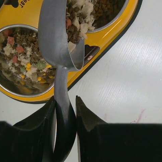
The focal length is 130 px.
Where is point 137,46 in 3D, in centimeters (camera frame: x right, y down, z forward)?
(12.0, -7.4, 29.0)

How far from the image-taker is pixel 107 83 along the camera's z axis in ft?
1.034

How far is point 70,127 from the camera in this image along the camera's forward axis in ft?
0.368

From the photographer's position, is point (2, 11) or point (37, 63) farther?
point (37, 63)

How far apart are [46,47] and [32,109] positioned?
241 millimetres

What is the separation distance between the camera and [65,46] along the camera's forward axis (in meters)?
0.123

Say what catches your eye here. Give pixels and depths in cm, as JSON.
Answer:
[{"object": "scoop", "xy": [57, 33], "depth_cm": 12.1}]

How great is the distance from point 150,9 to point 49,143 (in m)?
0.299

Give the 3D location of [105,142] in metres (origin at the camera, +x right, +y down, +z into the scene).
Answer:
(0.006, 0.015, 0.033)

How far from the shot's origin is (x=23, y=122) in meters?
0.075

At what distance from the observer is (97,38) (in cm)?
23.4

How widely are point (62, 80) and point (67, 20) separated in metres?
0.079

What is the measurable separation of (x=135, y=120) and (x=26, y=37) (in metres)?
0.333

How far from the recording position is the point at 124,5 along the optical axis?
0.714 ft

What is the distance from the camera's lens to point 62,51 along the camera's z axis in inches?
4.95

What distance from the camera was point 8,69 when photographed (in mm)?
278

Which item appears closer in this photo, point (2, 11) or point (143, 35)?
point (2, 11)
